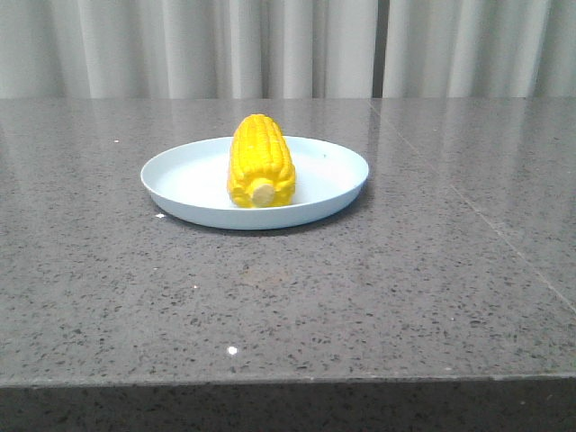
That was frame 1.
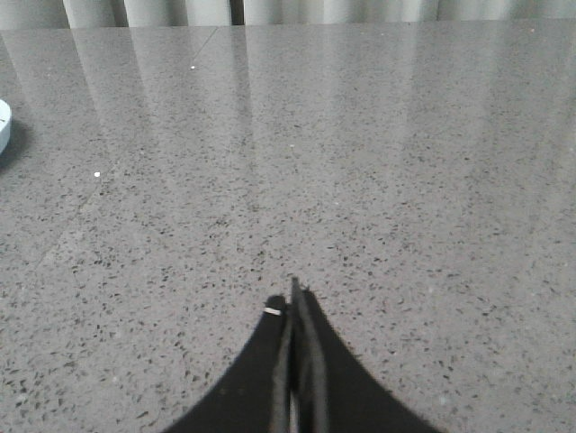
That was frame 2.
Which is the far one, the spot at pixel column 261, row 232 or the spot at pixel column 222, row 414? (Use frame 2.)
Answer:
The spot at pixel column 261, row 232
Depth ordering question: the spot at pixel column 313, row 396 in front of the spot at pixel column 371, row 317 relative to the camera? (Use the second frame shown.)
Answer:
Yes
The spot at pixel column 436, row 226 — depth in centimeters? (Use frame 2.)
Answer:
23.5 centimeters
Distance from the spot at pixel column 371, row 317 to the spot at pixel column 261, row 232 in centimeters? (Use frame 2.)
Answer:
7.8 centimeters
